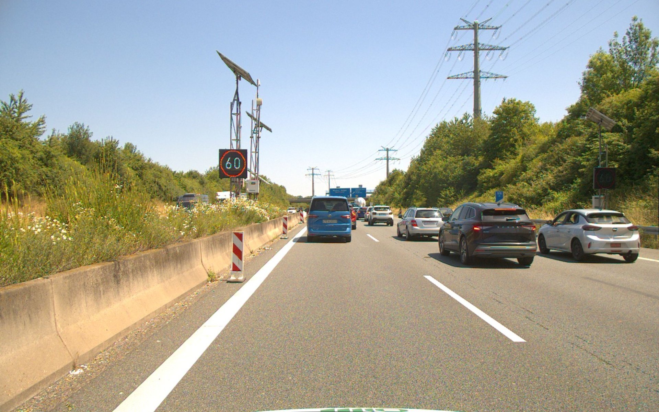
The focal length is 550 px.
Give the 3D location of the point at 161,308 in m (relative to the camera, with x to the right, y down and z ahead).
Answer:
(-2.42, 1.41, 7.75)

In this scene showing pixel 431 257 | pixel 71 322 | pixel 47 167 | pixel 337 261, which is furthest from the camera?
pixel 47 167

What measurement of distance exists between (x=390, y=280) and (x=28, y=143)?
48671 millimetres

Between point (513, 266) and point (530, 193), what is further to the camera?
point (530, 193)

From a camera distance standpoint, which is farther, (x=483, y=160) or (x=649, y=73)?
(x=483, y=160)

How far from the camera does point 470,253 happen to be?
1447cm

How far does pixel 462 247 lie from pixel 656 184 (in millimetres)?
16898

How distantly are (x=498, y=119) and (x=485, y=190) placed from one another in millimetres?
11612

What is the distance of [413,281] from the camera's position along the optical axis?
1150cm

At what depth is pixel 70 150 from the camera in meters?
65.7

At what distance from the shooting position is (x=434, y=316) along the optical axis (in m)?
7.76

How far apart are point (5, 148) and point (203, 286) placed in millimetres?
44202

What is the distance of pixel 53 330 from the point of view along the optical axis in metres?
5.07

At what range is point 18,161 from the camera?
46.4 m

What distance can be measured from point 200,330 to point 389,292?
4057mm

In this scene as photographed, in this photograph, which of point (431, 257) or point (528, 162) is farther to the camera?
point (528, 162)

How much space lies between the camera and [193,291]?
9.47 meters

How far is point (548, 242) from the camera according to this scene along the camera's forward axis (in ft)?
59.9

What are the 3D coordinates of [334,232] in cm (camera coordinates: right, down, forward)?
(-1, 118, 2275)

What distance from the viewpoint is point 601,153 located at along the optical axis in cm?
2956

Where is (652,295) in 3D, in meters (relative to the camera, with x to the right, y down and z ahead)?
(5.49, 1.53, 9.58)

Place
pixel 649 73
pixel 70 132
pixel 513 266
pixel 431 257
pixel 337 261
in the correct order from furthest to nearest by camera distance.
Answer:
pixel 70 132, pixel 649 73, pixel 431 257, pixel 337 261, pixel 513 266

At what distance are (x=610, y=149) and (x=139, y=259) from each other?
113 feet
